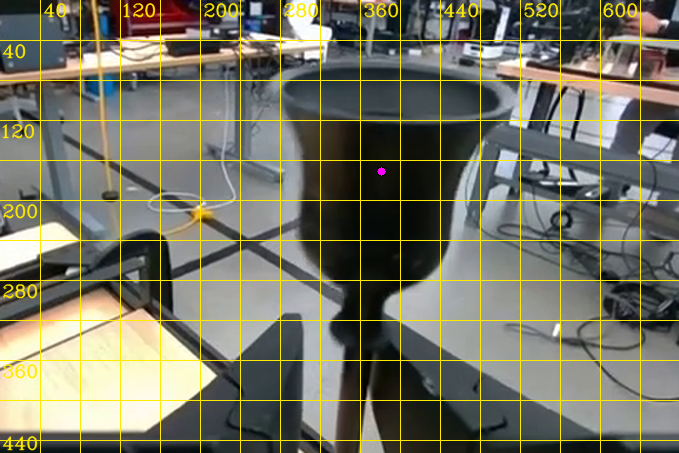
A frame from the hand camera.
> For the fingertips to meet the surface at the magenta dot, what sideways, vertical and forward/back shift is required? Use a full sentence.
For the tool tip to get to the surface at the magenta dot, move it 0.3 cm right, 4.2 cm up and 2.8 cm back.
